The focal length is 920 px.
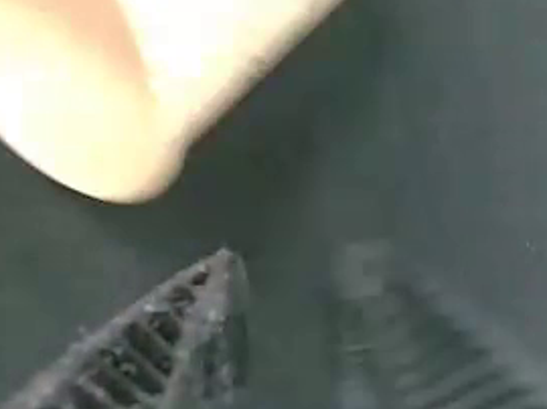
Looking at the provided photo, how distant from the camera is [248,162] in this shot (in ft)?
0.716

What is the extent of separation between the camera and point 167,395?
107 mm

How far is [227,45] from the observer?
15.8 cm

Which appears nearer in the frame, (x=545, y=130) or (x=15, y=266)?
(x=15, y=266)

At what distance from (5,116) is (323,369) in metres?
0.094

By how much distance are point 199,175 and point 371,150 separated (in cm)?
4.7

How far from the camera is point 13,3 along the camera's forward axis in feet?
0.638

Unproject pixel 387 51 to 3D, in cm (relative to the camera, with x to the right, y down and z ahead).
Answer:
(3.0, -4.0, 23.7)

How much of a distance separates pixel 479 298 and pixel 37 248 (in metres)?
0.115

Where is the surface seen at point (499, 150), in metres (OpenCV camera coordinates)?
(0.062, -0.015, 0.250)

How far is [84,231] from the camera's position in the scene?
0.201 m

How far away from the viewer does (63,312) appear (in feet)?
0.653

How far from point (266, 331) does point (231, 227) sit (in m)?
0.026

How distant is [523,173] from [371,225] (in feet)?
0.171

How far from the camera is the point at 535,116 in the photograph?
257 millimetres

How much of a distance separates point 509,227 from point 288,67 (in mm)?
77

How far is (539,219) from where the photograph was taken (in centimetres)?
25.4

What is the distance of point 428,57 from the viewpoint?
24.2 cm

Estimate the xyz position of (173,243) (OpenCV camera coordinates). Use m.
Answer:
(-0.023, 0.009, 0.209)
